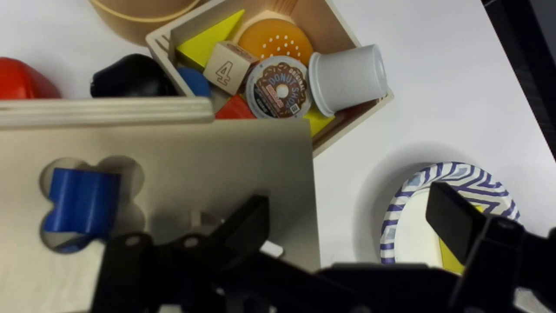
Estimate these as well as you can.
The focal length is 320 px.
Quick one: depth of the patterned plate at (389, 234)? Measure in m. 0.271 metres
What's the straight distance from the lid at (278, 165) over to the blue block at (84, 200)? Measure in m. 0.081 metres
Tell me if the blue block at (84, 200) is farther away than the lid at (278, 165). Answer yes or no. No
Which one's further back, the shallow wooden tray at (342, 21) or the spot at (180, 197)? The shallow wooden tray at (342, 21)
